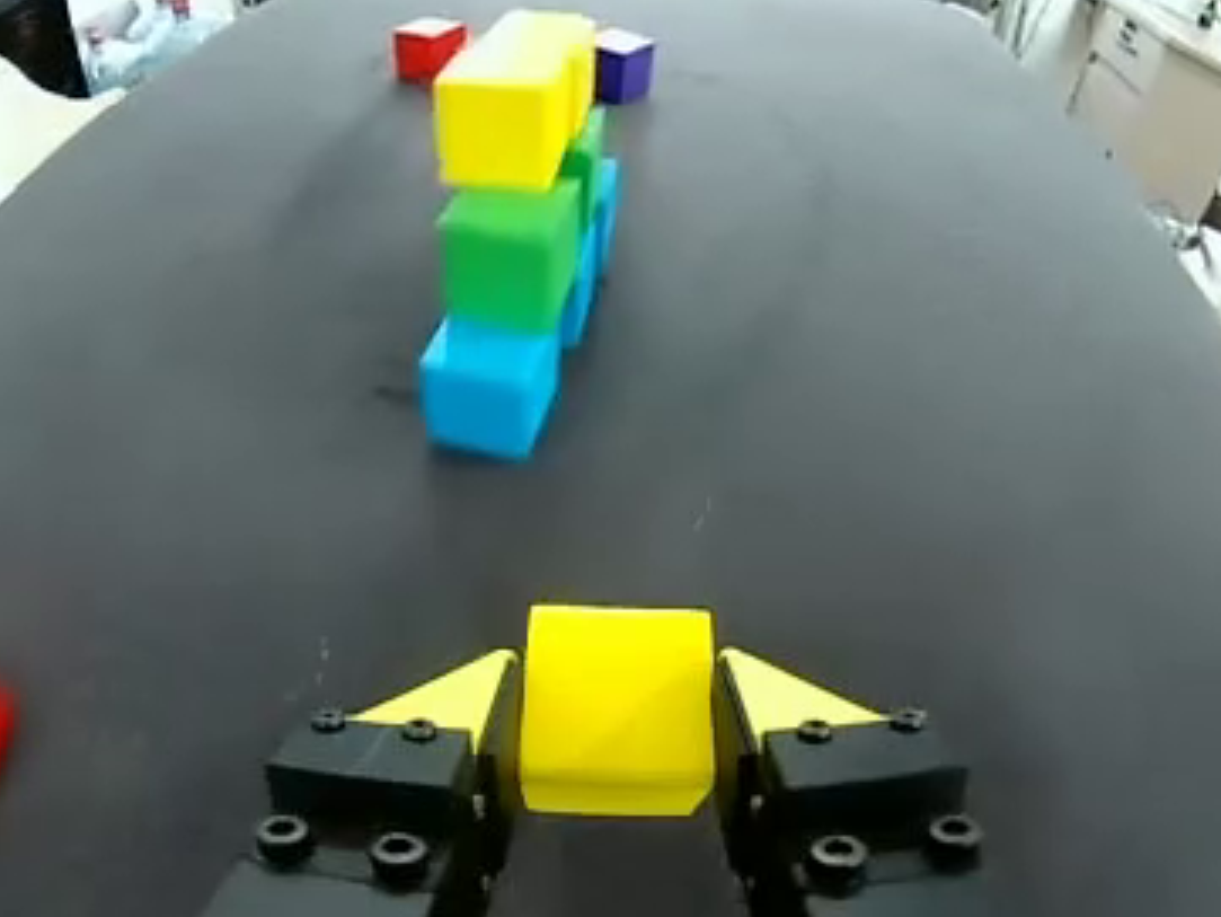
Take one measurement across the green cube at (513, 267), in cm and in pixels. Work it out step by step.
Real size: about 3.7 cm
Edge pixels: (506, 189), (519, 331)
Apparent size = sqrt((519 - 506)^2 + (331 - 189)^2) = 143 px
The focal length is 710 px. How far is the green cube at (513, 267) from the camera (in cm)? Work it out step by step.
Distance = focal length * real size / apparent size = 710 * 3.7 / 143 = 18.4 cm
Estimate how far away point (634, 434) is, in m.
0.208
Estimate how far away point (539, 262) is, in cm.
17.1
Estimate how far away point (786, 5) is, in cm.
54.7
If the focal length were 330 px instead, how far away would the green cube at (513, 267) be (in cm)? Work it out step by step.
Distance = focal length * real size / apparent size = 330 * 3.7 / 143 = 8.5 cm
